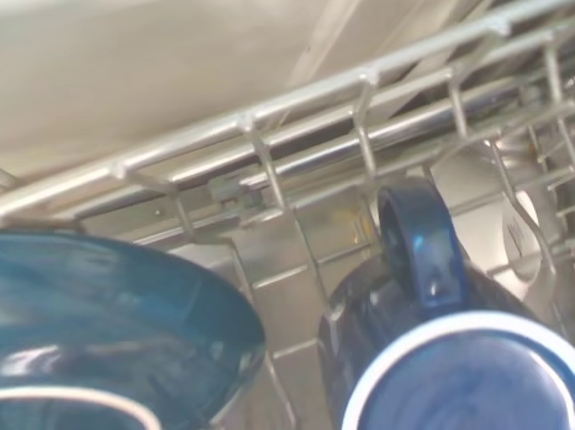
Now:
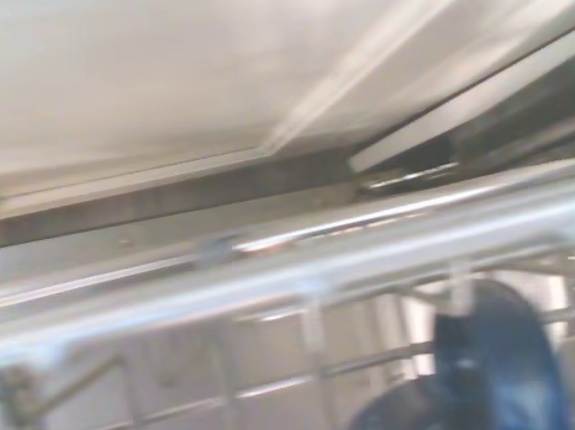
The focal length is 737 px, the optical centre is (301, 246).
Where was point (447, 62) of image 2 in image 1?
[399, 26]
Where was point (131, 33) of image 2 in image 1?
[137, 32]
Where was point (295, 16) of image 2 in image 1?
[257, 4]
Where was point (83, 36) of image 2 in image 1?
[103, 37]
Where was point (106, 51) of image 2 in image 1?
[121, 47]
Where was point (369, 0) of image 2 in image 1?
out of view
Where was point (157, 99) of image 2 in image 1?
[166, 84]
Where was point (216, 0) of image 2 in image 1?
out of view
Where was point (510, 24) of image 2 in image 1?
out of view
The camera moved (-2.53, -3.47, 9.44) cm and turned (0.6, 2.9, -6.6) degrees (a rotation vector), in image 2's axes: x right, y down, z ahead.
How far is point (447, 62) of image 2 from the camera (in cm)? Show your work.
In image 1: (399, 26)
Lens distortion: small
With the camera's turn undone = (399, 26) rotated by (-0.6, -2.9, 6.6) degrees = (385, 46)
Shift in x = 385 − 447 = -62 px
Pixels from centre = 385 − 301 = 84 px
Depth = (focal length × move right − pixels from centre × move ahead) ÷ shift = (737 × (-2.53) − 84 × 9.44) ÷ (-62) = (-1864.61 − 792.96) ÷ (-62) = -2657.57 ÷ (-62) = 42.9 cm
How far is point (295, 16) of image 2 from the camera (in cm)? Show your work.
In image 1: (257, 4)
Lens distortion: small
With the camera's turn undone = (257, 4) rotated by (-0.6, -2.9, 6.6) degrees = (247, 6)
Shift in x = 247 − 295 = -48 px
Pixels from centre = 247 − 301 = -54 px
Depth = (focal length × move right − pixels from centre × move ahead) ÷ shift = (737 × (-2.53) − (-54) × 9.44) ÷ (-48) = (-1864.61 − (-509.76)) ÷ (-48) = -1354.85 ÷ (-48) = 28.2 cm
